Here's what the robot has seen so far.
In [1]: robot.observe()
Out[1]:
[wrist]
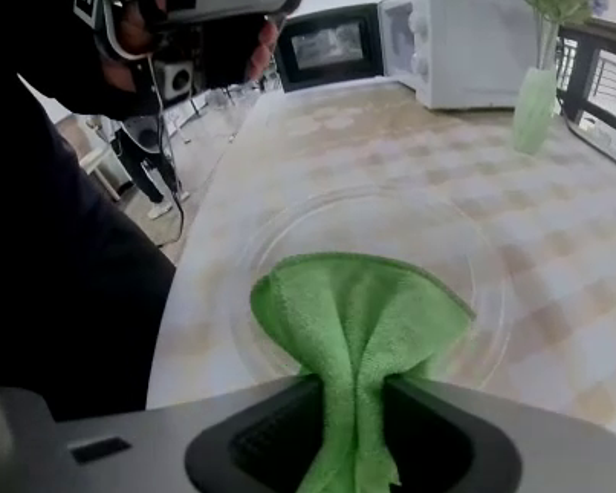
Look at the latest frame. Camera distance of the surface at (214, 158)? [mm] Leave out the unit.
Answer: 2897
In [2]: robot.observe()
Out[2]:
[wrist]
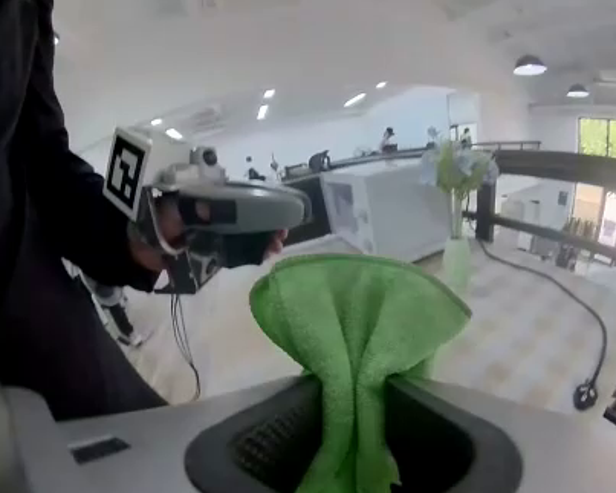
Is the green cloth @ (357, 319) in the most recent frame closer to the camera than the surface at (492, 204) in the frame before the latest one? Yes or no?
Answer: yes
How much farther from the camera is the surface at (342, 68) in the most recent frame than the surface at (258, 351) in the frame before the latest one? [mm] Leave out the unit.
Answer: 2575
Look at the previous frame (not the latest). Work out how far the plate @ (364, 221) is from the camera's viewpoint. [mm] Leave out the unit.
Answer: 236
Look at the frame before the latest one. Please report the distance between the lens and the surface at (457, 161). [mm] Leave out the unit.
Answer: 268
